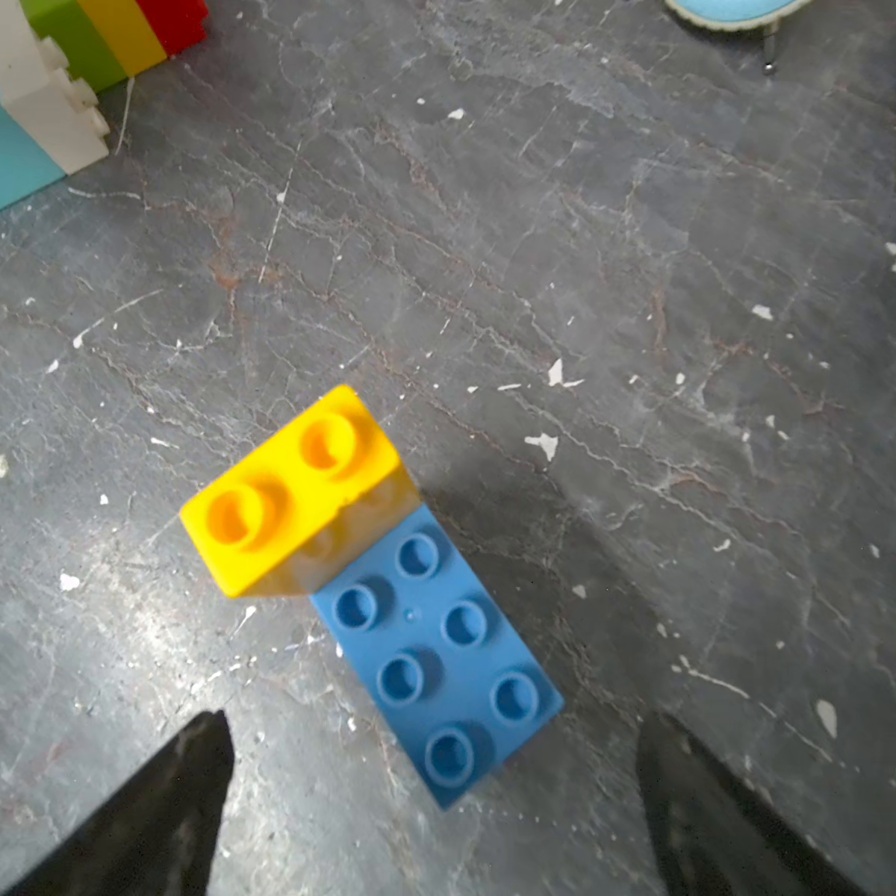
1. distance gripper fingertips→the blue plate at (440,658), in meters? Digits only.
0.013
